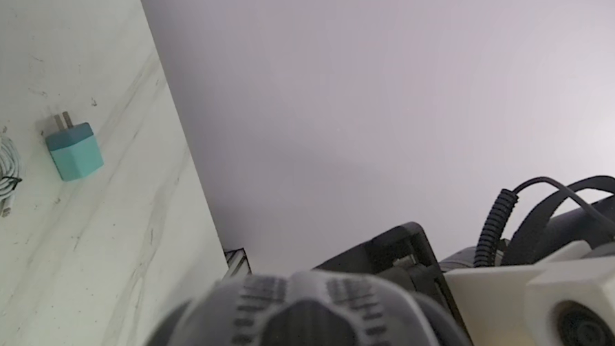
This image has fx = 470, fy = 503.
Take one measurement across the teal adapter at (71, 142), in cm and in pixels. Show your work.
Physical size ≈ 7.0 cm
Opposite edges: (60, 116), (85, 176)
Size in pixels = √((85 − 60)² + (176 − 116)²) = 65 px
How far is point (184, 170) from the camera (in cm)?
71.2
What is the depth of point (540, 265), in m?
0.158
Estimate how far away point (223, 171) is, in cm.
82.8
